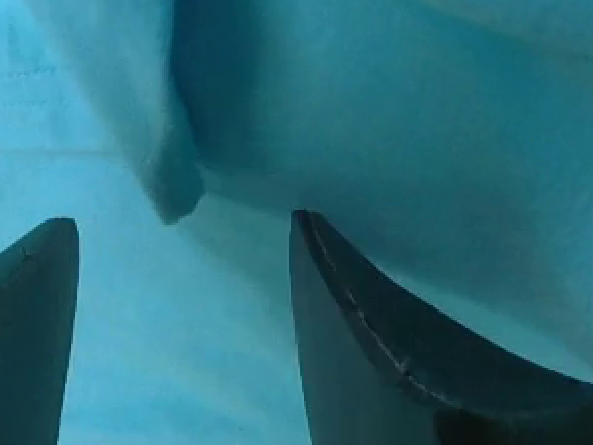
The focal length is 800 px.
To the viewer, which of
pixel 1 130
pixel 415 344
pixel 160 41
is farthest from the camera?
pixel 1 130

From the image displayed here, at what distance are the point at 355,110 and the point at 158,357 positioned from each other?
0.302 feet

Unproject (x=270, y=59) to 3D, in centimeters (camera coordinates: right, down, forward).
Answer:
(-0.5, -2.8, 13.5)

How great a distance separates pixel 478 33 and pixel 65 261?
0.250 feet

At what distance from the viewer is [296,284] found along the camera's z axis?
0.497 feet

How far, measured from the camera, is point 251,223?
159 millimetres

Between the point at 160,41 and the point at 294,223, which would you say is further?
the point at 294,223

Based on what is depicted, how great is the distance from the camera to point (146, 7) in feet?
0.385

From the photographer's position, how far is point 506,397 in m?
0.071

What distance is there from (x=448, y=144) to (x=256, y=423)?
9.5cm

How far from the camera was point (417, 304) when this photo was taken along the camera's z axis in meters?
0.103

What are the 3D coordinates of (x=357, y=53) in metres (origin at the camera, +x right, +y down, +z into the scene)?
(0.010, -0.027, 0.128)

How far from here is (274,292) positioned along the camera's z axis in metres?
0.168

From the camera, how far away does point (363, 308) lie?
0.100 meters

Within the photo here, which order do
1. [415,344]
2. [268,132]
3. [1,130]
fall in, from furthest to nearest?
1. [1,130]
2. [268,132]
3. [415,344]

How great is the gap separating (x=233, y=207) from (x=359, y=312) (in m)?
0.065

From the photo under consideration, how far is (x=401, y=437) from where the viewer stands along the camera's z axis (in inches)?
2.75

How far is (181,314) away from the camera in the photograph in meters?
0.185

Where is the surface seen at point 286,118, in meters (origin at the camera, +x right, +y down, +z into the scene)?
(-0.002, -0.018, 0.141)

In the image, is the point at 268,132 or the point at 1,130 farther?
the point at 1,130

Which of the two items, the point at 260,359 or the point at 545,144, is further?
the point at 260,359

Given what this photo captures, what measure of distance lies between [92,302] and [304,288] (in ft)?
0.258

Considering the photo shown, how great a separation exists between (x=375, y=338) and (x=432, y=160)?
0.168ft
